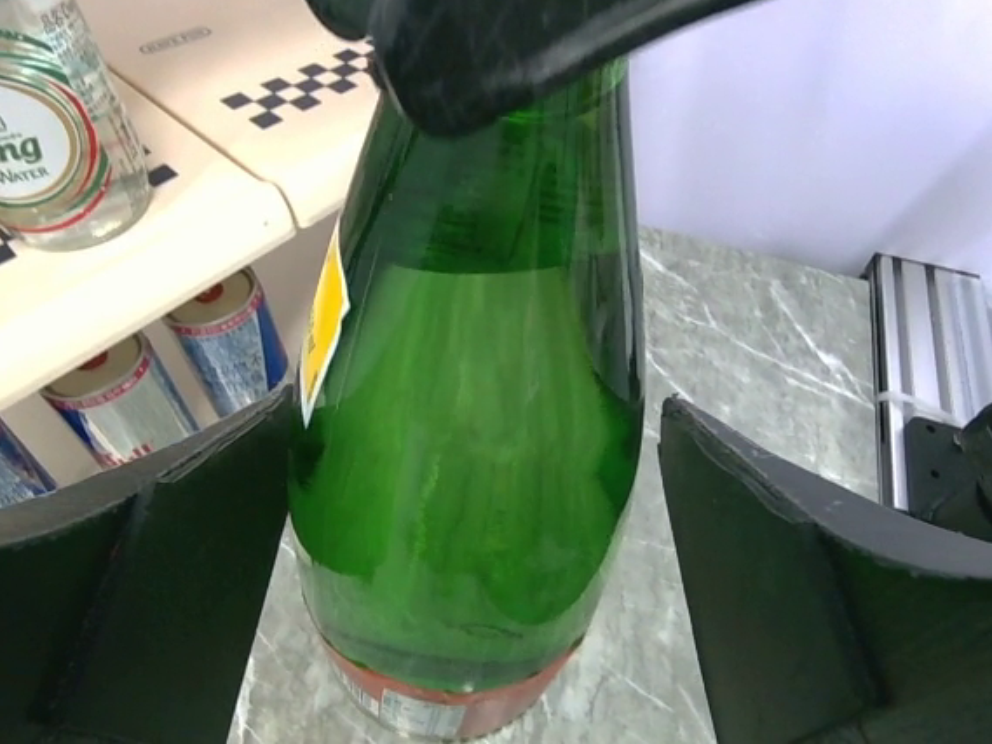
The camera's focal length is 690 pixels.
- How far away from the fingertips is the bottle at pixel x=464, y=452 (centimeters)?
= 4.8
